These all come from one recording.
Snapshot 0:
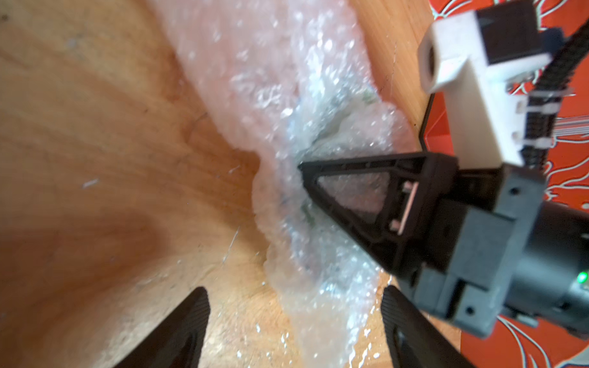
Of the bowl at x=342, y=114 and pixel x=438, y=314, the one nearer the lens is pixel x=438, y=314.
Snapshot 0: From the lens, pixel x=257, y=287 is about 0.149 m away.
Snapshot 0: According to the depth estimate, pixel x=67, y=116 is 0.086 m from the camera.
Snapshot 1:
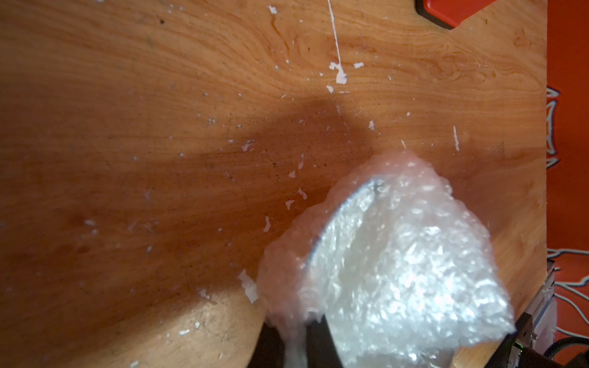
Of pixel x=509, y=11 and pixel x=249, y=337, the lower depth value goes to pixel x=249, y=337.
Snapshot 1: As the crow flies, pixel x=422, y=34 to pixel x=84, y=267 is 0.288 m.
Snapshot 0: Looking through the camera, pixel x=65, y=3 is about 0.084 m away.
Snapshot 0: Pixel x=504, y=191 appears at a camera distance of 0.089 m.
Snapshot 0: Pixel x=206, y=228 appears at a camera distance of 0.125 m.
